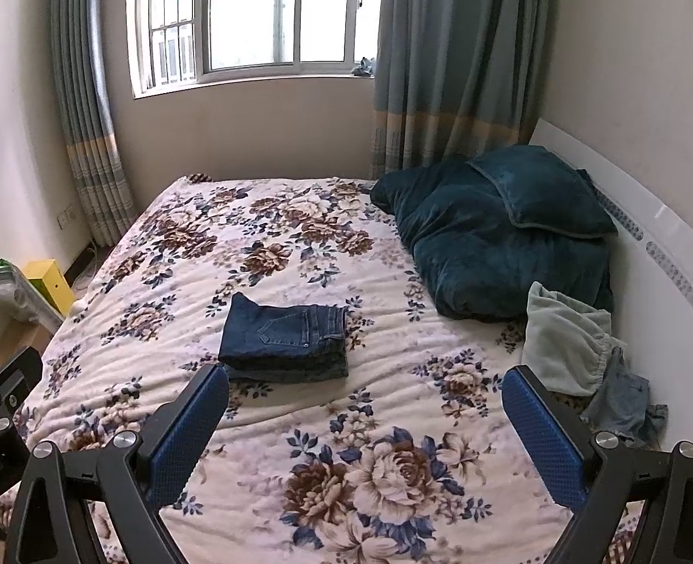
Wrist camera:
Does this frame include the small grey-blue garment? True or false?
True.
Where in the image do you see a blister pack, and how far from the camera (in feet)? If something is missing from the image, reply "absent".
absent
